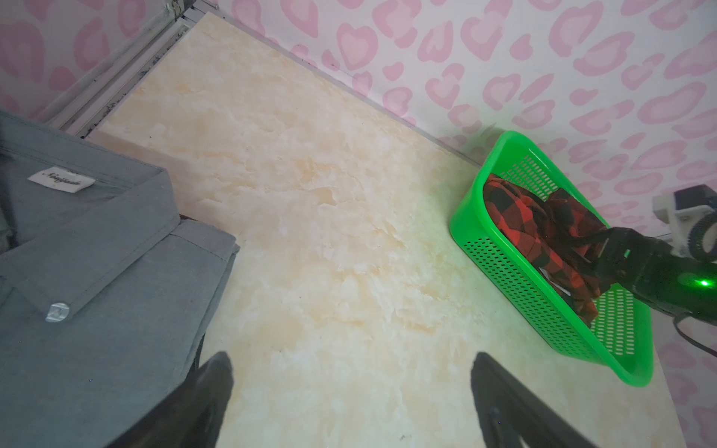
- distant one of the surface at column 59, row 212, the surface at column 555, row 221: surface at column 555, row 221
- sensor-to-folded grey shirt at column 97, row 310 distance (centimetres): 18.6
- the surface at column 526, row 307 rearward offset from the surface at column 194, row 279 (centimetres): 19.7
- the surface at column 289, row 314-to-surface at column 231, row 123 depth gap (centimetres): 6.0
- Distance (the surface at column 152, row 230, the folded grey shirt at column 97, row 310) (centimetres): 6.5
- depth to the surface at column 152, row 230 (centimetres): 21.4
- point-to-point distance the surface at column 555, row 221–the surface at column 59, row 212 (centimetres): 60.3
